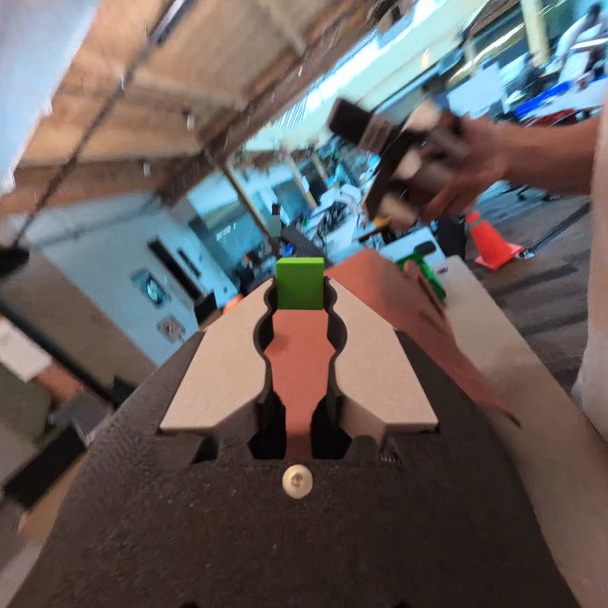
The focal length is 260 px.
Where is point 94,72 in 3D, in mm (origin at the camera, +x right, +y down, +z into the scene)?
(-2047, -2267, 2493)

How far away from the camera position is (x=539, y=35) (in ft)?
13.022

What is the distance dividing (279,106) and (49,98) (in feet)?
14.659

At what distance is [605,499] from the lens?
0.281 metres

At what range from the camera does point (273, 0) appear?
8.920 feet

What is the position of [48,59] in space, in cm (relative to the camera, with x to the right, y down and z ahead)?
(-102.6, -98.1, 102.3)

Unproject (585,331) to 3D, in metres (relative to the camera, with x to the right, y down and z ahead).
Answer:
(1.636, 0.157, 1.483)

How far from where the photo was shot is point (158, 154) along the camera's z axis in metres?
4.106

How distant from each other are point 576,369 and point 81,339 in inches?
265.60

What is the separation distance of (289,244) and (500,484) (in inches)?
60.09

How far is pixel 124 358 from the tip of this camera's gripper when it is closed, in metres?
6.009

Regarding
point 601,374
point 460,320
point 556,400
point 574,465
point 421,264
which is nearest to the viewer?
point 601,374

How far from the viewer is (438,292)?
669 mm

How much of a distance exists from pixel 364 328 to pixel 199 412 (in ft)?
0.198

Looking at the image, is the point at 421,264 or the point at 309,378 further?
the point at 421,264

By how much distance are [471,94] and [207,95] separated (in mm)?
3945

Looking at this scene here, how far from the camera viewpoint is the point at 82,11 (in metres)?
0.914

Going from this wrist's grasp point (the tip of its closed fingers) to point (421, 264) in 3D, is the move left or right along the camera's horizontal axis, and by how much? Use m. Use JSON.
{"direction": "right", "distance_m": 0.385}

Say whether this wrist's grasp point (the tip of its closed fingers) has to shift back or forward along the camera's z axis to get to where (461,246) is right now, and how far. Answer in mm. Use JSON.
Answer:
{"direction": "forward", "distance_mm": 1089}

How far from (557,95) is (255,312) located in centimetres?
554.2

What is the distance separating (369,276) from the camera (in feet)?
1.078

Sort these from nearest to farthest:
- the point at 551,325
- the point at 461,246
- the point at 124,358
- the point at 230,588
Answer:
the point at 230,588, the point at 461,246, the point at 551,325, the point at 124,358

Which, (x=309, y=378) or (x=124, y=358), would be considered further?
(x=124, y=358)

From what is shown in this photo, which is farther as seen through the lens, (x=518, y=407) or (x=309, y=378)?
(x=518, y=407)

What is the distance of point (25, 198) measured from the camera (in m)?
3.405

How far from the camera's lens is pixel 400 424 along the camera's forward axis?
64mm

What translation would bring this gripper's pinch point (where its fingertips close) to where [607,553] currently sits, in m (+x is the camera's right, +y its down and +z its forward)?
(0.302, 0.263, 0.101)
